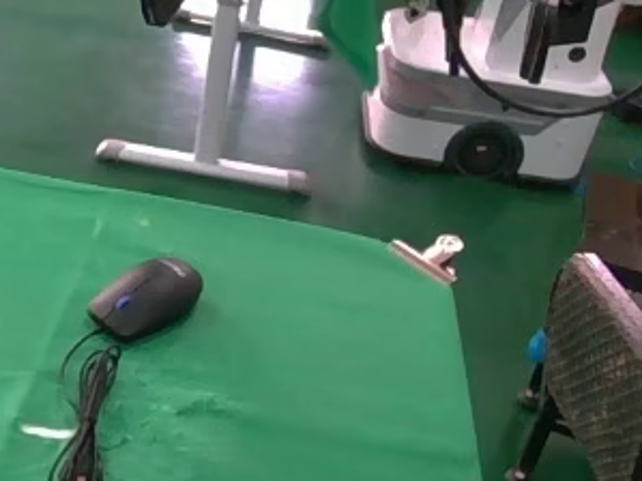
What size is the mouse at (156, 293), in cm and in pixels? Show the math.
Physical span ≈ 9.8 cm
Edges: (99, 328), (197, 269)
Span in the image = √((197 - 99)² + (328 - 269)²) = 114 px
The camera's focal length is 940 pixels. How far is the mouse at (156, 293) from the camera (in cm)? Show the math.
Depth = focal length × physical span / span in the image = 940 × 9.8 / 114 = 80.8 cm
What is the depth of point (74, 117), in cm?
231.0
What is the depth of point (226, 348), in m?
0.75
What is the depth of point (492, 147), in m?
2.33
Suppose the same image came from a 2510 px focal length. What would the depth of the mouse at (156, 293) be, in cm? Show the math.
Depth = focal length × physical span / span in the image = 2510 × 9.8 / 114 = 215.8 cm
